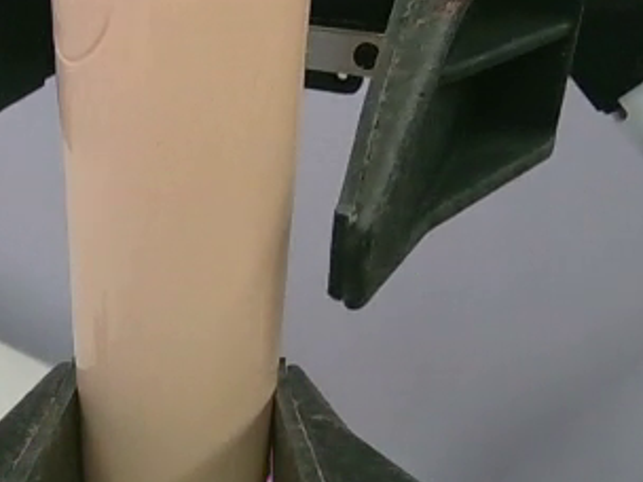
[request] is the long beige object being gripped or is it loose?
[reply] it's being gripped
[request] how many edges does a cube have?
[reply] 12 edges
[request] Please identify which of the surface at column 489, row 91 and the point at column 180, row 83 is nearest the camera. Tell me briefly.
[reply] The point at column 180, row 83, it seems.
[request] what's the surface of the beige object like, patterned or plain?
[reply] it's mostly plain and smooth, with a faint curved line near the top.
[request] quick q: the surface at column 641, row 362 under 52cm from the cam?
[reply] no
[request] Can you tell me which is farther away, the surface at column 322, row 26 or the surface at column 72, row 199? Answer in a sentence.
[reply] The surface at column 322, row 26 is the more distant one.
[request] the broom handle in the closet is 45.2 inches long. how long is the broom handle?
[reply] 45.2 inches
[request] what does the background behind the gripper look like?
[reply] it's a plain, blurry grey surface.
